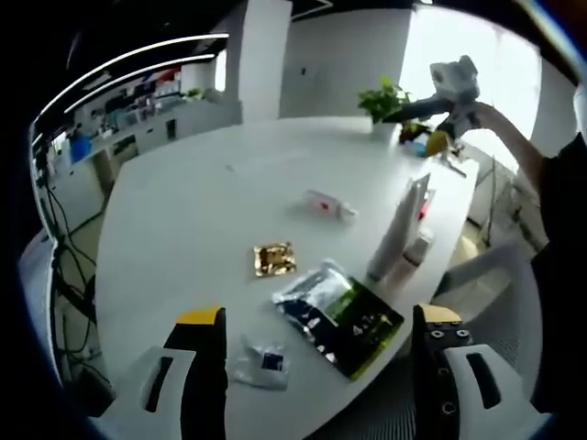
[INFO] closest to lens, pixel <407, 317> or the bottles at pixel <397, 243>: The bottles at pixel <397, 243>.
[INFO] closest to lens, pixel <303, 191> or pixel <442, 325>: Pixel <442, 325>.
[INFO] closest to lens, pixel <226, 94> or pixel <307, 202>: Pixel <307, 202>.
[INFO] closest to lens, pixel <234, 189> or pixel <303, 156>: Pixel <234, 189>.
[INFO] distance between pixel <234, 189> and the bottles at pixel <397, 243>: 38.9 centimeters.
